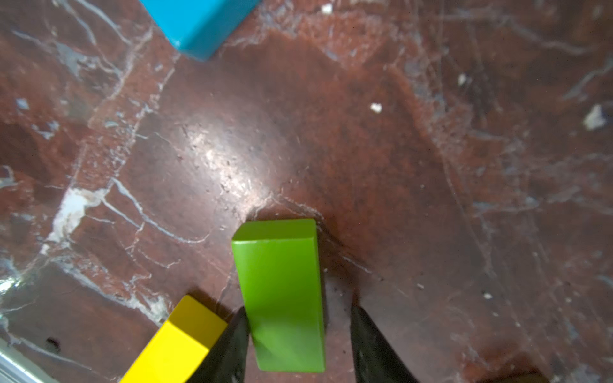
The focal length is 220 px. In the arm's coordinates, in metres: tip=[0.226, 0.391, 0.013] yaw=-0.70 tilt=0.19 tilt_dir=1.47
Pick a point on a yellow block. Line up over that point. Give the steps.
Yellow block: at (178, 341)
Where the gripper would land: (300, 315)
Gap right in the picture ≈ -0.051 m
Gap up in the picture ≈ -0.009 m
Picture right, in the arm's axes = (cos(yaw), sin(yaw)) = (cos(-0.70), sin(-0.70)) = (0.765, -0.644)
Picture up, in the arm's axes = (-sin(yaw), cos(yaw)) = (0.644, 0.765)
Move = gap right · picture right + gap up · picture up = -0.051 · (0.765, -0.644) + (-0.009) · (0.644, 0.765) = (-0.045, 0.026) m
Goal = tip + move = (0.226, 0.391) + (-0.045, 0.026) = (0.181, 0.417) m
Distance to move = √((-0.045)² + 0.026²) = 0.052 m
Lined up before moving (within 0.02 m)? 0.052 ≥ 0.02, so no
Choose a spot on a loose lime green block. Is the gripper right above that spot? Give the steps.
Loose lime green block: at (280, 291)
Where the gripper would land: (300, 315)
Gap right in the picture ≈ -0.006 m
Gap up in the picture ≈ 0.021 m
Picture right, in the arm's axes = (cos(yaw), sin(yaw)) = (cos(-0.70), sin(-0.70)) = (0.765, -0.644)
Picture up, in the arm's axes = (-sin(yaw), cos(yaw)) = (0.644, 0.765)
Move = gap right · picture right + gap up · picture up = -0.006 · (0.765, -0.644) + 0.021 · (0.644, 0.765) = (0.009, 0.020) m
Goal = tip + move = (0.226, 0.391) + (0.009, 0.020) = (0.235, 0.411) m
Distance to move = √(0.009² + 0.020²) = 0.022 m
Lined up (within 0.02 m)? 0.022 ≥ 0.02, so no
